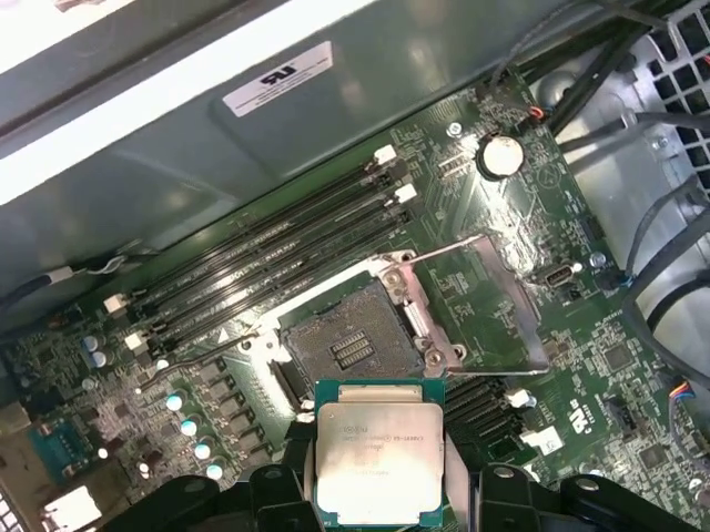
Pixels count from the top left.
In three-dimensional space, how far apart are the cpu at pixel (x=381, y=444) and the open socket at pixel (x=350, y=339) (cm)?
8.7
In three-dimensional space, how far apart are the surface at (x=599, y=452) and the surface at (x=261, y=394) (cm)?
18.6
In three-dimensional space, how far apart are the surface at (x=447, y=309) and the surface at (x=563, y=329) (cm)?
6.3
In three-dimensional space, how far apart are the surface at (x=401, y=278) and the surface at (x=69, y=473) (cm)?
19.8
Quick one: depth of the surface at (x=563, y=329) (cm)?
23.3
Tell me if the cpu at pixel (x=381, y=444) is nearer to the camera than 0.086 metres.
no
